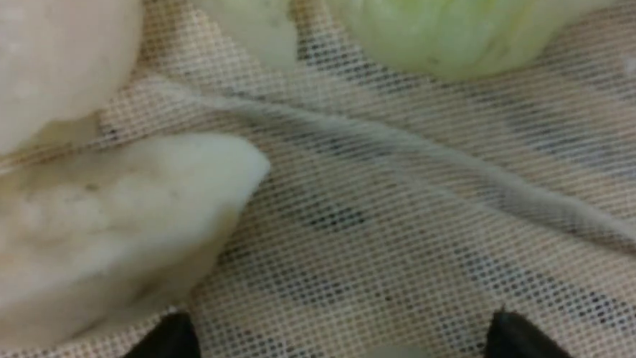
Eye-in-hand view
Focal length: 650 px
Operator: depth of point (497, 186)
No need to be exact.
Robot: I'd estimate 13 cm.
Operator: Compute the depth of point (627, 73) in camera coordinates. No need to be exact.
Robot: Roughly 13 cm.
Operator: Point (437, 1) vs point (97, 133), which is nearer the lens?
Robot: Point (437, 1) is closer.
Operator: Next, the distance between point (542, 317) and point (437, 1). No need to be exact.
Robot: Around 6 cm.
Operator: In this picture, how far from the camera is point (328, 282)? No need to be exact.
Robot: Roughly 12 cm.
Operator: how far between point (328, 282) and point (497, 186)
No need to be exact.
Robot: Somewhere around 4 cm.
